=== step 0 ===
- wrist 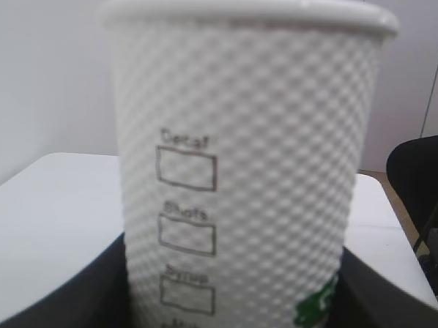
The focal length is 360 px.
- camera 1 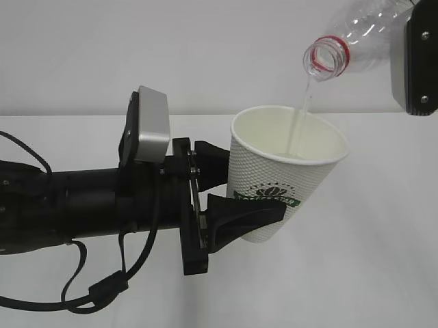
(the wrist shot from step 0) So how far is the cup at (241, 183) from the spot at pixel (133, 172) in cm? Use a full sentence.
The real-world distance between the cup at (241, 183) and the spot at pixel (133, 172) is approximately 2.4 centimeters.
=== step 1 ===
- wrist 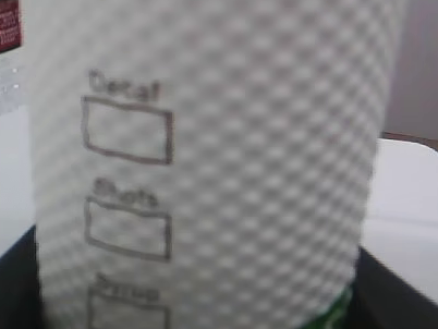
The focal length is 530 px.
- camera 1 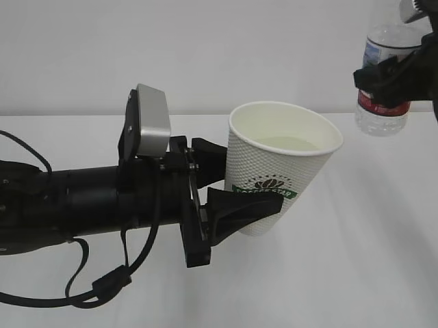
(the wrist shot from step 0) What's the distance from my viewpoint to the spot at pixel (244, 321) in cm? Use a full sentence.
The range from the camera to the spot at pixel (244, 321) is 7.9 centimeters.
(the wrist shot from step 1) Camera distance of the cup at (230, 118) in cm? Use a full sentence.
The cup at (230, 118) appears at a camera distance of 6.4 centimeters.
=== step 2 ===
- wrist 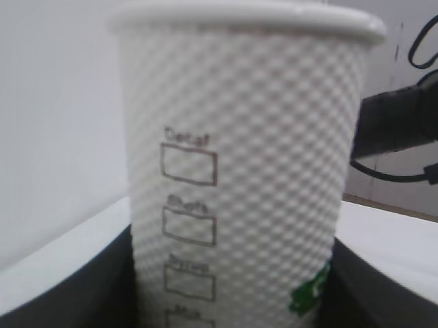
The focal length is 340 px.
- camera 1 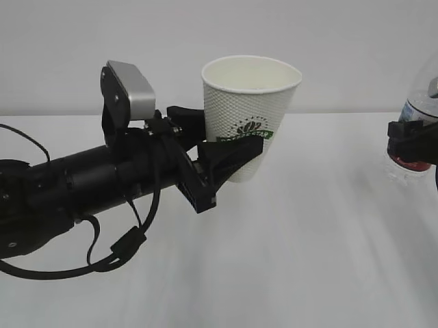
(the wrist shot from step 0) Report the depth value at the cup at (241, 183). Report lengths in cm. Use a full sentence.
The cup at (241, 183) is at a depth of 6.8 centimeters.
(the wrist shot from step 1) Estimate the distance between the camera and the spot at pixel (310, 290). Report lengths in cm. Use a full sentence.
The spot at pixel (310, 290) has a depth from the camera of 7.8 centimeters.
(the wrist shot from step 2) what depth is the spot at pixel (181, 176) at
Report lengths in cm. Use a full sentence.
Measured from the camera, the spot at pixel (181, 176) is 6.7 centimeters away.
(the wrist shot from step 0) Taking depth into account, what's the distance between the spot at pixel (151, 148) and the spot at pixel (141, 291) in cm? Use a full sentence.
The estimated distance from the spot at pixel (141, 291) to the spot at pixel (151, 148) is 3.6 centimeters.
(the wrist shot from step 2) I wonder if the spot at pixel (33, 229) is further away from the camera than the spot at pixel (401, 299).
Yes.
